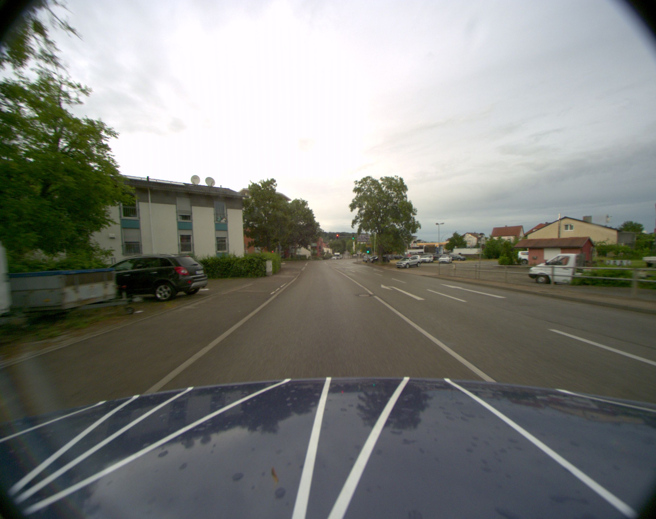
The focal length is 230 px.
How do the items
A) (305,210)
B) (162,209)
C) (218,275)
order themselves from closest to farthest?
1. (218,275)
2. (162,209)
3. (305,210)

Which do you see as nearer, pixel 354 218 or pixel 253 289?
pixel 253 289

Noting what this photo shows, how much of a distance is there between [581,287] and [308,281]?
15.6 meters

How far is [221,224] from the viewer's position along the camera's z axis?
22.2 metres

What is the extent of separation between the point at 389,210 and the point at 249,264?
28335 mm

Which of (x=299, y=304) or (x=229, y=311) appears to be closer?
(x=229, y=311)

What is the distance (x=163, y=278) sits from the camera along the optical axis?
810cm

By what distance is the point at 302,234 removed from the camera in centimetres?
5884

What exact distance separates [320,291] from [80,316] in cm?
820

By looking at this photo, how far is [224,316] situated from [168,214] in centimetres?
1780

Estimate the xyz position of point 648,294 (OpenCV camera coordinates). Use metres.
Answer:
(14.00, 1.40, 10.10)

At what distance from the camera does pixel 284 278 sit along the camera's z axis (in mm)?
17411

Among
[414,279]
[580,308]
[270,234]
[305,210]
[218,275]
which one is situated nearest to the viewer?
[580,308]

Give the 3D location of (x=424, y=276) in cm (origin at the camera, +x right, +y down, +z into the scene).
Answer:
(791, 123, 1921)

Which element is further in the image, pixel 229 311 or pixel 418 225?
pixel 418 225

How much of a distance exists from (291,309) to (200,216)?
18989 millimetres

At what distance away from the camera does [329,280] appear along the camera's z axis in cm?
1622

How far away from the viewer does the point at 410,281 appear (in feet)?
50.5

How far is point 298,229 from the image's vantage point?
57.0m

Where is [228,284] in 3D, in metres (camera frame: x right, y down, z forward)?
(-6.33, 1.41, 14.54)

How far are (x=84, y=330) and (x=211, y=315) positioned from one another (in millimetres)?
2593

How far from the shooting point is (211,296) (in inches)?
381

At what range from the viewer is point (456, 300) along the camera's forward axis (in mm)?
8606
